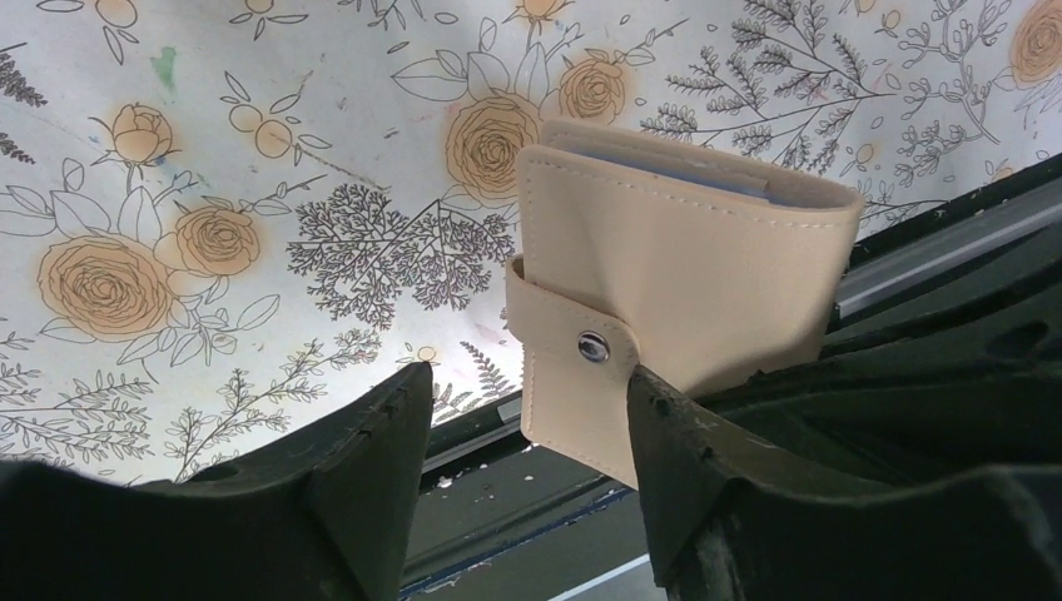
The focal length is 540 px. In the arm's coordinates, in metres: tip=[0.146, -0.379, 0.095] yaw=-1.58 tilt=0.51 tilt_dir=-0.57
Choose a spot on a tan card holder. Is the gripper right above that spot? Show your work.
Tan card holder: at (673, 276)
Going straight down, the gripper lands at: (470, 267)
Gap right in the image ≈ 0.029 m
Gap up in the image ≈ 0.034 m
Image right, in the arm's axes = (cos(yaw), sin(yaw)) = (cos(-1.58), sin(-1.58)) = (-0.009, -1.000)
Image up, in the arm's axes = (-sin(yaw), cos(yaw)) = (1.000, -0.009)
Move = gap right · image right + gap up · image up = 0.029 · (-0.009, -1.000) + 0.034 · (1.000, -0.009) = (0.034, -0.029) m
New position = tip + move = (0.146, -0.379) + (0.034, -0.029) = (0.180, -0.408) m
Length of the move = √(0.034² + (-0.029)²) = 0.045 m
Lined up (within 0.02 m)? 0.045 ≥ 0.02, so no
